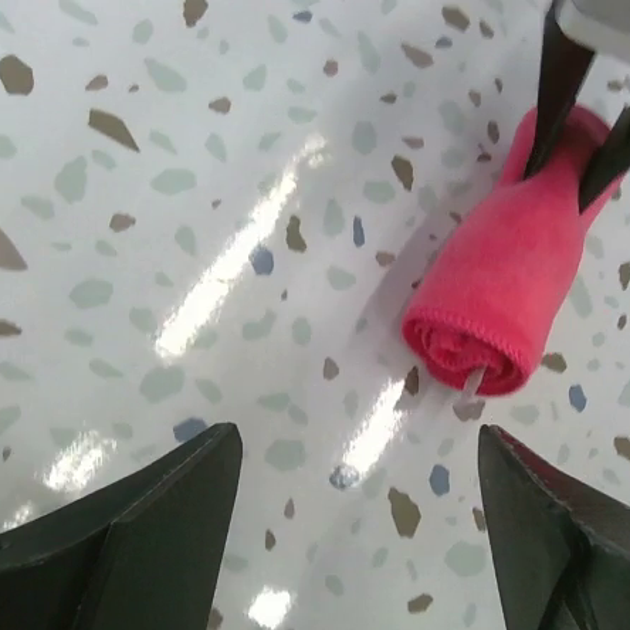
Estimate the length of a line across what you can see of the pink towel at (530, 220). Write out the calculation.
True span: about 16.0 cm
Edge pixels: (448, 385), (586, 109)
Apparent span = sqrt((586 - 448)^2 + (385 - 109)^2) = 309 px
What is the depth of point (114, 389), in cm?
24.4
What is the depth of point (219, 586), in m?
0.248
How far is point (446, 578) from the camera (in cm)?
28.4
